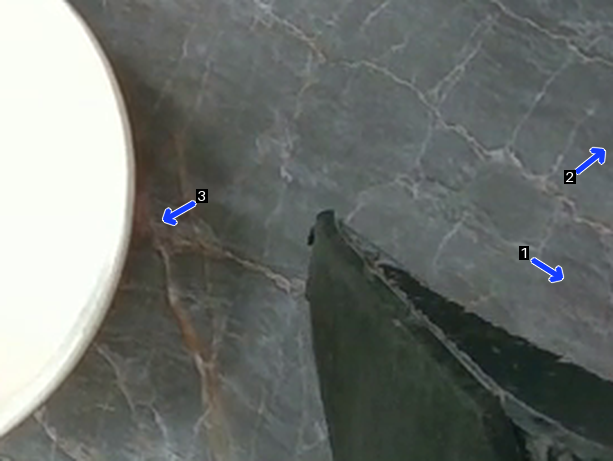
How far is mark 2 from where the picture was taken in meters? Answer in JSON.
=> {"answer_m": 0.239}
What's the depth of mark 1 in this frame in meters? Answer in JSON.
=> {"answer_m": 0.237}
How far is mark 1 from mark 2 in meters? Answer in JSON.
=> {"answer_m": 0.031}
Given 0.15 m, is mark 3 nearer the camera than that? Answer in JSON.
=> {"answer": false}
